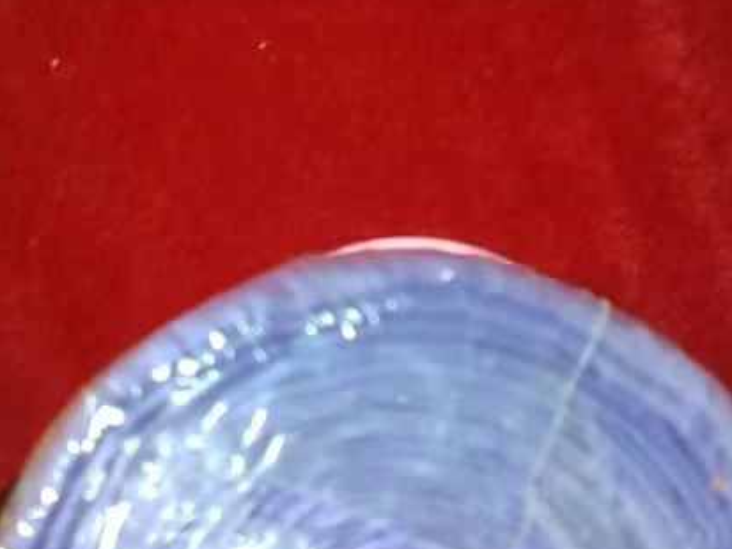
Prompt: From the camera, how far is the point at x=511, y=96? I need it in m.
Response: 0.259 meters

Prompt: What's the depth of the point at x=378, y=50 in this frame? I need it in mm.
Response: 258 millimeters

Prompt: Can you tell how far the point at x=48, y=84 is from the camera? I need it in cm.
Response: 25.6 centimeters

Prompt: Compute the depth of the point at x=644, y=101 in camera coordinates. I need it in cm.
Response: 26.0 centimeters

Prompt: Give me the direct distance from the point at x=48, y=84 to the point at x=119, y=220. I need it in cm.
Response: 3.7 centimeters

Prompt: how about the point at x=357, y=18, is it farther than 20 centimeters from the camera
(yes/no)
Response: yes

